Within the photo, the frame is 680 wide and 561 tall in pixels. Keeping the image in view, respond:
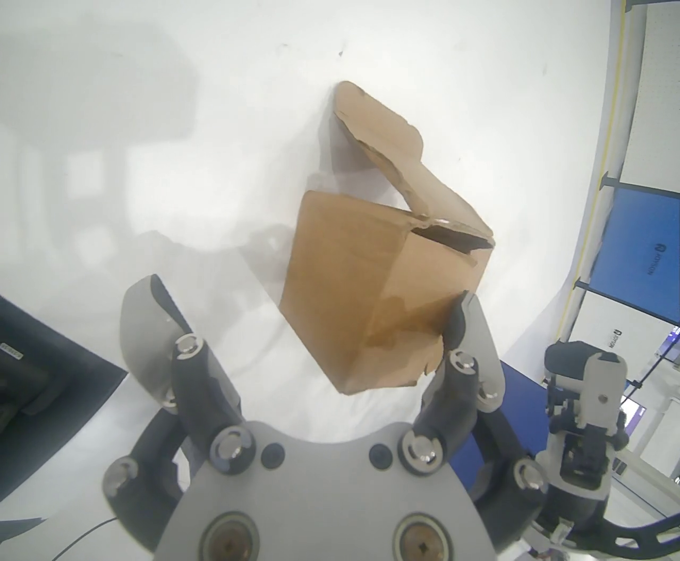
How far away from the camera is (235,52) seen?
10.7cm

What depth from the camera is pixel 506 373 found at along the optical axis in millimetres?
537

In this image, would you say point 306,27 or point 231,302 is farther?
point 231,302

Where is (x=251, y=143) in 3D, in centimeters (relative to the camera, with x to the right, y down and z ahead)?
(-4.0, -6.9, 12.7)

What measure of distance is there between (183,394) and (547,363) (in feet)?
1.067

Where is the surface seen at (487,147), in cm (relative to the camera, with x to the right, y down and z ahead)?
(14.1, -11.9, 22.2)

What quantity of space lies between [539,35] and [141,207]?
340 millimetres

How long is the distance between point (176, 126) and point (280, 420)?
23.2cm

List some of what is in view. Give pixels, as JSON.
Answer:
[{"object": "blue panel", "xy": [642, 251]}]

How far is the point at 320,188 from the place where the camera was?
0.156 m

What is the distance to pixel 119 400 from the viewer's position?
459mm

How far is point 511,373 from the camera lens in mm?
536

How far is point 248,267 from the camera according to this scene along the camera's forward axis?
6.05 inches

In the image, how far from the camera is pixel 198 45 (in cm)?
10.0

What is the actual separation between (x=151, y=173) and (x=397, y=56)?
0.152 metres

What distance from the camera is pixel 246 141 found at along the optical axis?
0.410ft

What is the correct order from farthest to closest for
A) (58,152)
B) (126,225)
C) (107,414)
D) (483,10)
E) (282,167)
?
(107,414) > (483,10) > (282,167) > (126,225) > (58,152)

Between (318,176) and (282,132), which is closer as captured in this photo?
(282,132)
